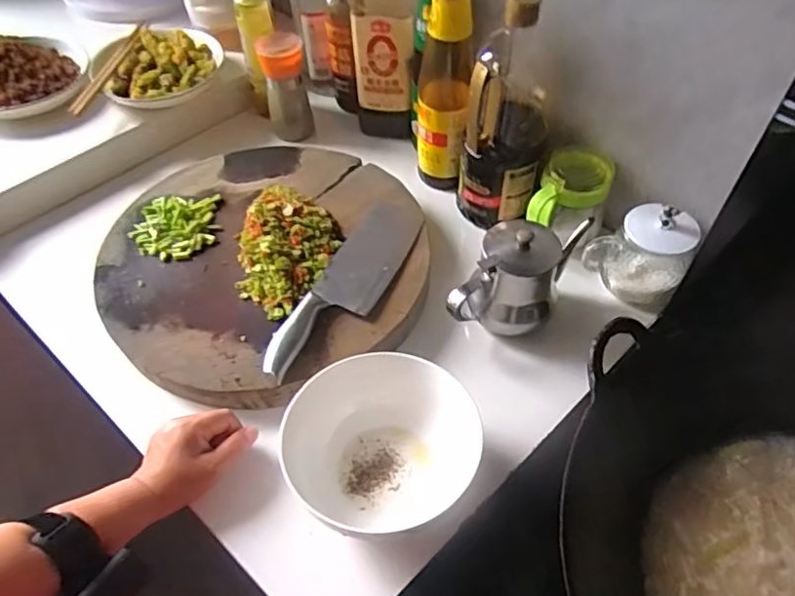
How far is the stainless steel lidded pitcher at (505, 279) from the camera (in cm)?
63.2
